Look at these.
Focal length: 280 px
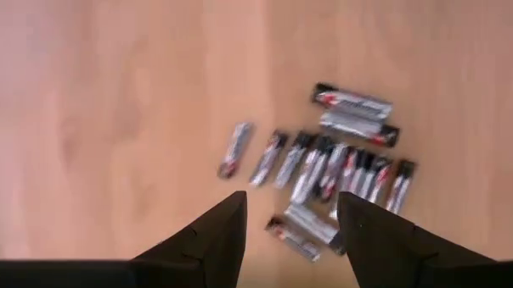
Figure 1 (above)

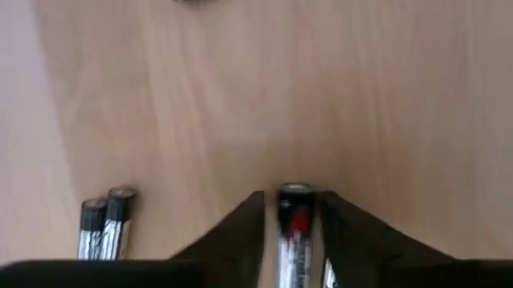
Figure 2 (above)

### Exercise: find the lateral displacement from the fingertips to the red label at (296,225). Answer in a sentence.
It's 0.2cm left.

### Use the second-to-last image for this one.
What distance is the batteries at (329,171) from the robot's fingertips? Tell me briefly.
7.3cm.

